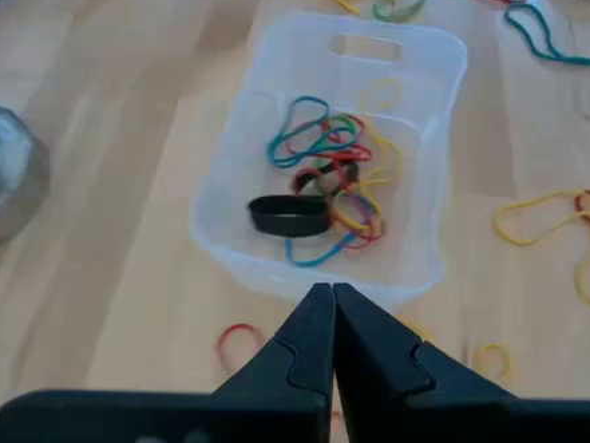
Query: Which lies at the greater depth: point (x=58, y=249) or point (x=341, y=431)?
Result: point (x=58, y=249)
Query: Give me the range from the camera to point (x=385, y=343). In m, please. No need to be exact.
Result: 0.07m
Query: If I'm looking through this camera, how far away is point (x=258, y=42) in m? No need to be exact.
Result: 0.43m
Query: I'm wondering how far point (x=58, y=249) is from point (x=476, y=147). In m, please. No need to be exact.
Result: 0.34m
